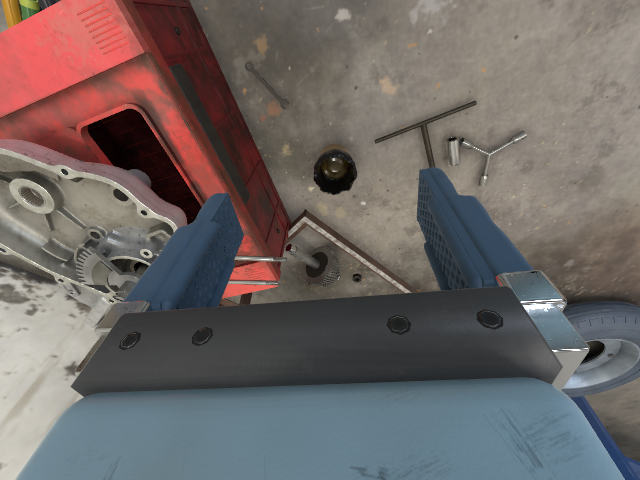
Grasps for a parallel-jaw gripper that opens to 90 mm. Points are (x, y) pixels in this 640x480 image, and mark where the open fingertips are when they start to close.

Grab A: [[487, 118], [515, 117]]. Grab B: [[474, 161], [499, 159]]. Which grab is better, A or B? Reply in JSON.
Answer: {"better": "B", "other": "misses"}

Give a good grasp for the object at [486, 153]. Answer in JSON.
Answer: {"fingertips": [[452, 169], [475, 133]]}

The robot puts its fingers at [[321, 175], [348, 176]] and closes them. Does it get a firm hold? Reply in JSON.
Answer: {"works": false, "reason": "too_narrow"}

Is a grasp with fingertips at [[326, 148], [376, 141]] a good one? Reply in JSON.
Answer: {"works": false, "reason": "finger_hits_object"}

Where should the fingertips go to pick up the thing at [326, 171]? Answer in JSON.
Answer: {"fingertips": [[311, 161], [357, 159]]}

